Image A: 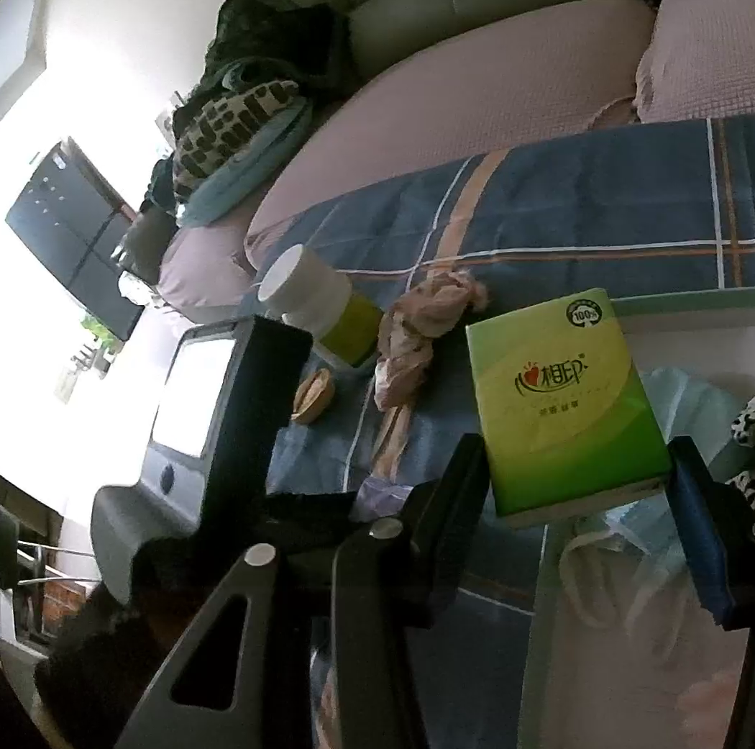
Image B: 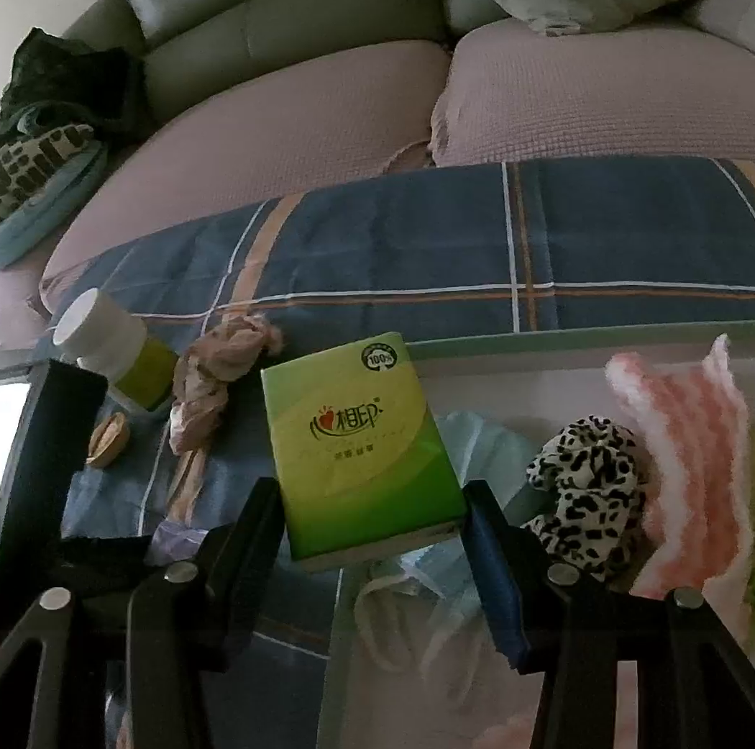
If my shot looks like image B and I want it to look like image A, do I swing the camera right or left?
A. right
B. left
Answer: B
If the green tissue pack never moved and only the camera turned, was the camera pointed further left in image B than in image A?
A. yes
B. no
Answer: B
